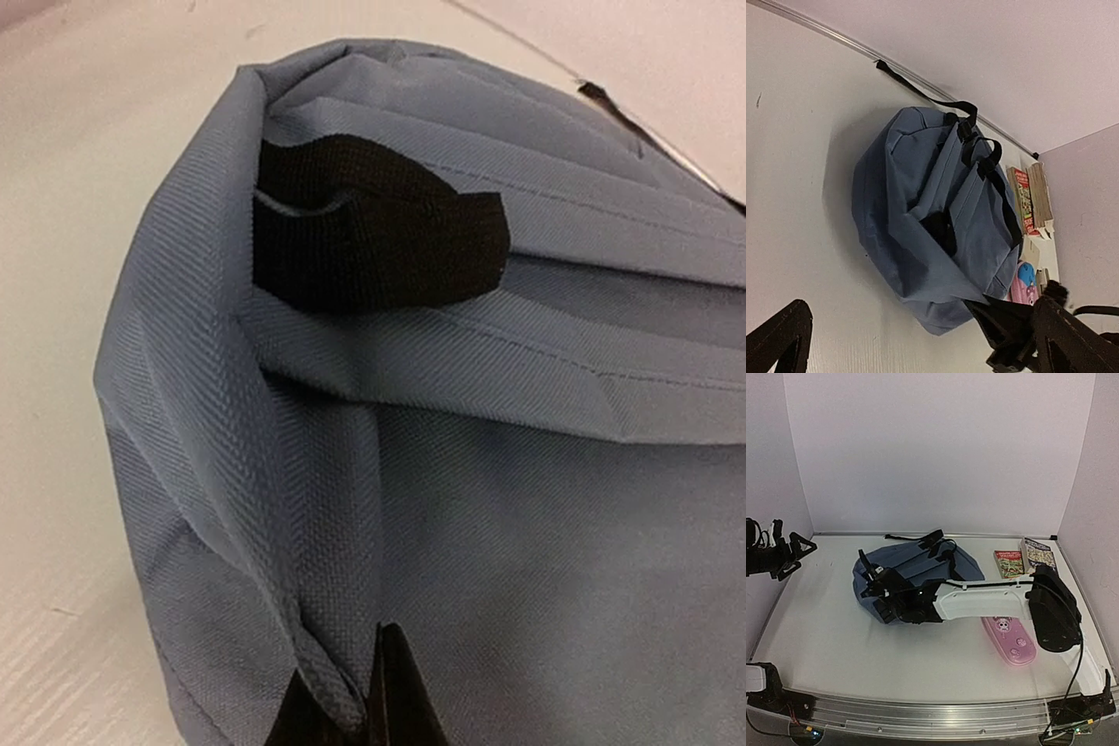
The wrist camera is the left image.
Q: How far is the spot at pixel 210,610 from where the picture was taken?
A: Somewhere near 13.6 cm.
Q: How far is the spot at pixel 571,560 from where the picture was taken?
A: Somewhere near 17.3 cm.
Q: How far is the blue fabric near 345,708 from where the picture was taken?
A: Somewhere near 6.8 cm.
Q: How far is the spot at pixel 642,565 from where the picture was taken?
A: Somewhere near 17.8 cm.
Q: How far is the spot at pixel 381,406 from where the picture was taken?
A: Somewhere near 17.9 cm.
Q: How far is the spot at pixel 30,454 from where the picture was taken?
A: Somewhere near 18.0 cm.
